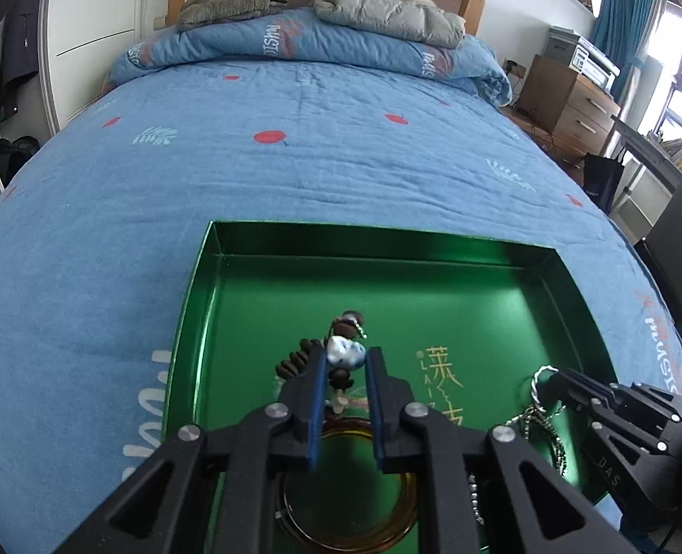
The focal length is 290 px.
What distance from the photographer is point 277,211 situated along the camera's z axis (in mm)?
243

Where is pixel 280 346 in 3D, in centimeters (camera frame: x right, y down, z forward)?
(-3.6, 4.1, 16.4)

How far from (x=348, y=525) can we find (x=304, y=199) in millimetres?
252

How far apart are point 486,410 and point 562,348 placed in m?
0.109

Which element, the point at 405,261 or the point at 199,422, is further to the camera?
the point at 405,261

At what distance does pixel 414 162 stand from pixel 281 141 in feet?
0.575

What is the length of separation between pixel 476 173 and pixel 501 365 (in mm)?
310

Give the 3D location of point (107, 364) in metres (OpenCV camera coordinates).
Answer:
(-0.151, 0.056, 0.134)

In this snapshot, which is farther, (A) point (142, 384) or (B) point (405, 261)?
(B) point (405, 261)

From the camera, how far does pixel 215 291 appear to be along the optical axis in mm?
177

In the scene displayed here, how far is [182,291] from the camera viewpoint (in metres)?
0.178

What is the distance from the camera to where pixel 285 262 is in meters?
0.201

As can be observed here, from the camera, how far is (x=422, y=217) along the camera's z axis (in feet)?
0.899

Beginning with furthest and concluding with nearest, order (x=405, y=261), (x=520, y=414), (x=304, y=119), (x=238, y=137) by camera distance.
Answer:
(x=304, y=119) → (x=238, y=137) → (x=405, y=261) → (x=520, y=414)

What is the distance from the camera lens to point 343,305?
0.615ft

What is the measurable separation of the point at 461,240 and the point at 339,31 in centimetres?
94.3

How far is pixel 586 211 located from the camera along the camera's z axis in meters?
0.414

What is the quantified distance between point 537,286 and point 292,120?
1.287ft

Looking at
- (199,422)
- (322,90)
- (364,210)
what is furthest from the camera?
(322,90)

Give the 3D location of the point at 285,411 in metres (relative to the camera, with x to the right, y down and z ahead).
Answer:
(-0.016, 0.037, 0.074)

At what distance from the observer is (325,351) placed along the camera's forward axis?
0.366 ft

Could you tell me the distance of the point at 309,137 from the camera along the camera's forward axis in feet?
1.153

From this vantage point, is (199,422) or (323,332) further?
(323,332)
